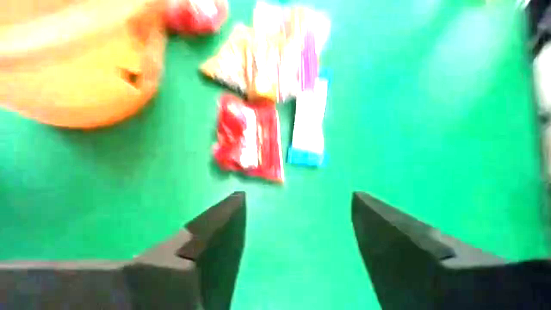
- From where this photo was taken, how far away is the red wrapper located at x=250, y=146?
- 8.8 in
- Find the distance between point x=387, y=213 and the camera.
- 3.3 in
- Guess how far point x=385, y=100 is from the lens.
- 11.3 in
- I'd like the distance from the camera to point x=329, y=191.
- 9.7 in
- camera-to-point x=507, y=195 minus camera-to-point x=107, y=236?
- 3.6 in
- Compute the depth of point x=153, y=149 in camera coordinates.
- 8.8 in
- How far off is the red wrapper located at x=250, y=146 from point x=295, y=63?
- 3.6 in
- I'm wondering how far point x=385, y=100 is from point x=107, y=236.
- 10.9 in
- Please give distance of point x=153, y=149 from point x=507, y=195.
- 13.8 in
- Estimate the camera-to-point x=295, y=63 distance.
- 9.9 in
